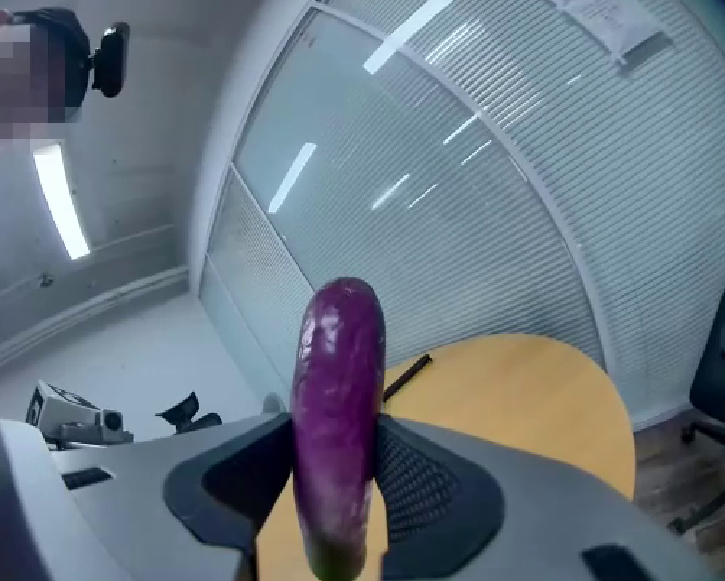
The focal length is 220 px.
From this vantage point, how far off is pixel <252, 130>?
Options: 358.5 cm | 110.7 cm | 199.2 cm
110.7 cm
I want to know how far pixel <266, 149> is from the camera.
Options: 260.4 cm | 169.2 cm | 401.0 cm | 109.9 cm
109.9 cm
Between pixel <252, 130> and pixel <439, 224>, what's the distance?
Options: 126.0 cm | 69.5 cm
126.0 cm
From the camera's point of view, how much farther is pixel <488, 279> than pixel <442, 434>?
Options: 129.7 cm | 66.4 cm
66.4 cm
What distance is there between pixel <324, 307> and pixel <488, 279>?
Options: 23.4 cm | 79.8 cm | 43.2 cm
79.8 cm
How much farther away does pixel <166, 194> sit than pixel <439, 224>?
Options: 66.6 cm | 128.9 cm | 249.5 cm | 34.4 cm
128.9 cm
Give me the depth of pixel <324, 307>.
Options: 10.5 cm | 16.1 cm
10.5 cm
